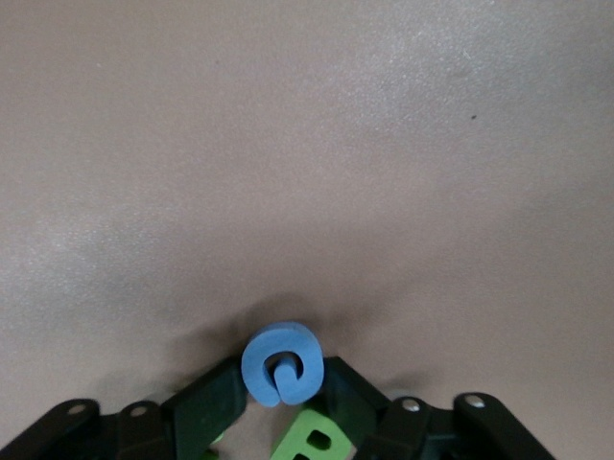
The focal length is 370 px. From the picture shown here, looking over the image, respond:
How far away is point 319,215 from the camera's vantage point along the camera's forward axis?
0.14 meters

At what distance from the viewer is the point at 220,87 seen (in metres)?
0.14

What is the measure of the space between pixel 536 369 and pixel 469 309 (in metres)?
0.04

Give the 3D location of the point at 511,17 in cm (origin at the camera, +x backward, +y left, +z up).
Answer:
(-13.0, -7.2, 7.6)

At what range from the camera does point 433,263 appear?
141mm

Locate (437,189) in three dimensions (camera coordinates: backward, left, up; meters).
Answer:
(-0.138, -0.048, 0.016)

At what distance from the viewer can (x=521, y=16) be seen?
0.426 ft

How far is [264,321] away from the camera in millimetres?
145

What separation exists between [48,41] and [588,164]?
20.4 centimetres

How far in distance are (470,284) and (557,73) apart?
0.08 metres

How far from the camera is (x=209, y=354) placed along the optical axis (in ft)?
0.48

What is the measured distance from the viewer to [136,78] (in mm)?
135

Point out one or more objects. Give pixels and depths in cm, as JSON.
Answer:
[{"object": "blue letter", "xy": [281, 363], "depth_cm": 13.7}]

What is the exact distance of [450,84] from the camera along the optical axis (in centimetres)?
13.3

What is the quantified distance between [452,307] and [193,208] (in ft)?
0.35
